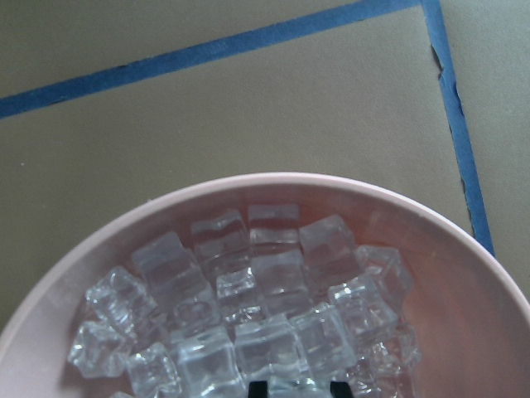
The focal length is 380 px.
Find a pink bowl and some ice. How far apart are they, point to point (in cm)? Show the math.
Pink bowl: at (466, 308), depth: about 15.7 cm
Ice: at (100, 350), depth: about 16.1 cm
Difference across the image: about 15.3 cm
Depth difference = 16.1 - 15.7 = 0.4 cm
Total distance = sqrt(difference across the image^2 + depth difference^2) = sqrt(15.3^2 + 0.4^2) = 15.3 cm
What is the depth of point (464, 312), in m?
0.160
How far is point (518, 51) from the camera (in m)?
0.219
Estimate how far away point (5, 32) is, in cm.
19.8
